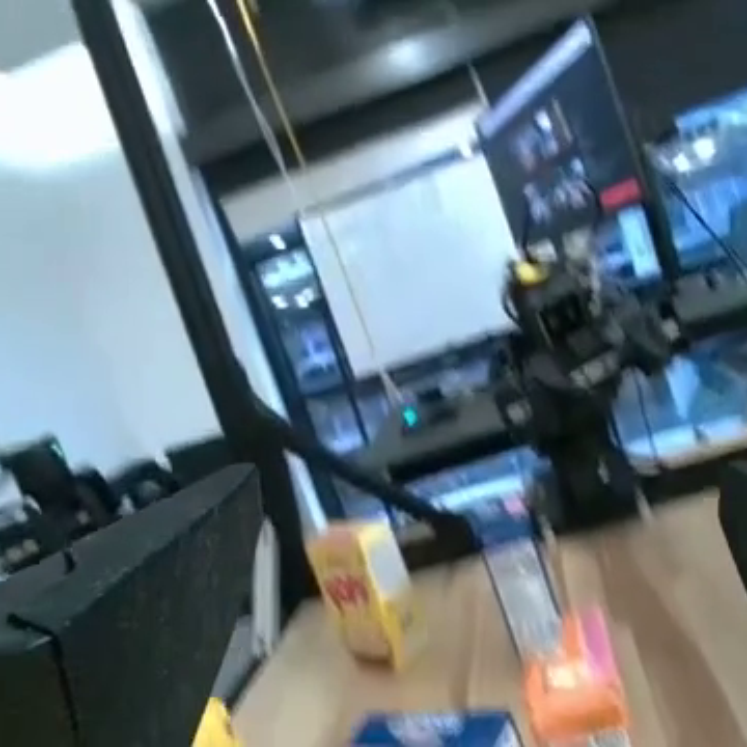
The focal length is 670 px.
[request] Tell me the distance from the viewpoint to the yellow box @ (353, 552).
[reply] 57 cm.
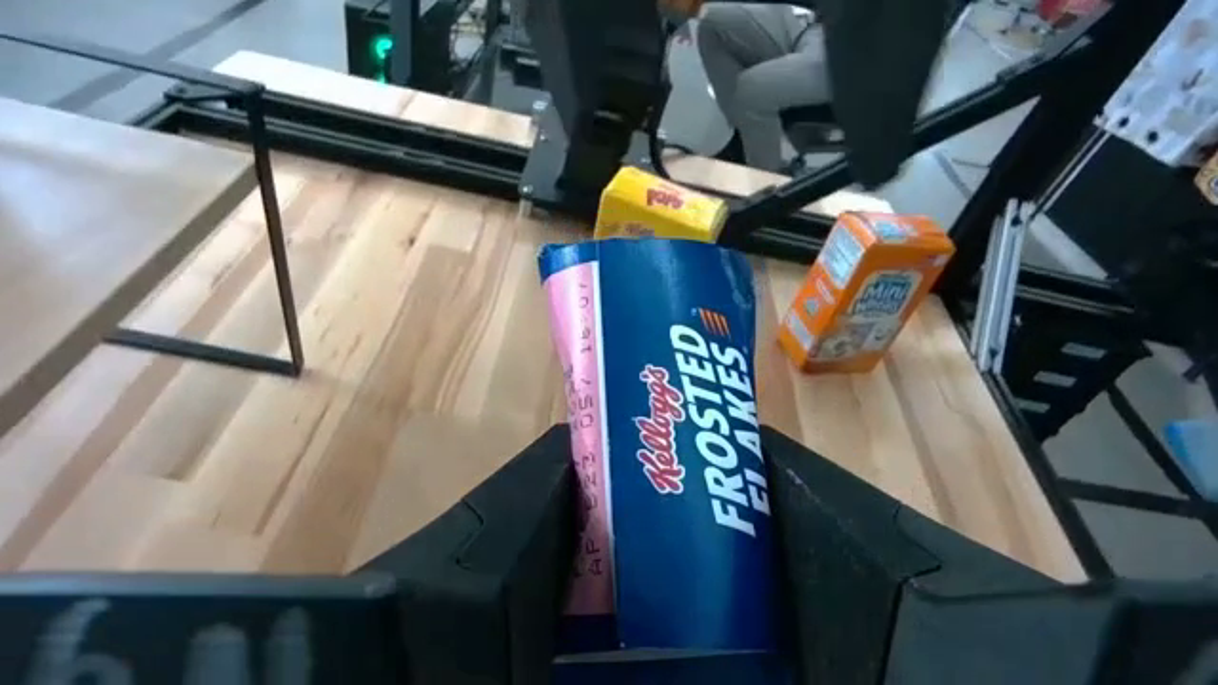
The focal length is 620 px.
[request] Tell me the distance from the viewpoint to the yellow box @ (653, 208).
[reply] 38 cm.
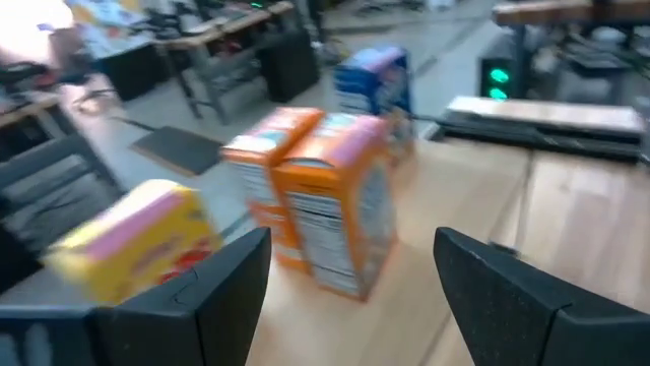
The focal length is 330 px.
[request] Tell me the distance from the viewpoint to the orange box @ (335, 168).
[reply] 18 cm.
